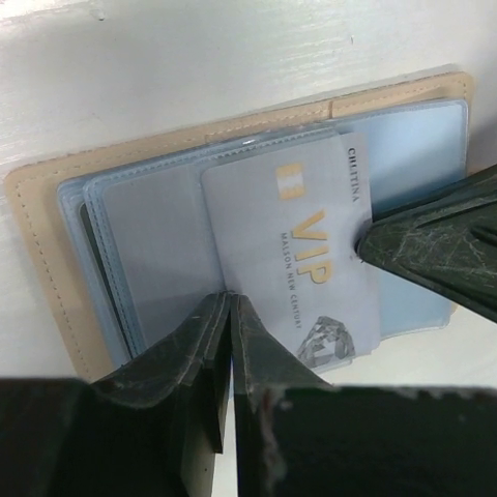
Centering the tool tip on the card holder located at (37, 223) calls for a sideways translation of 5.3 cm left.
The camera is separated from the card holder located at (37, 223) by 12.7 cm.
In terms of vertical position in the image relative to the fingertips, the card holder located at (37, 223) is further up.
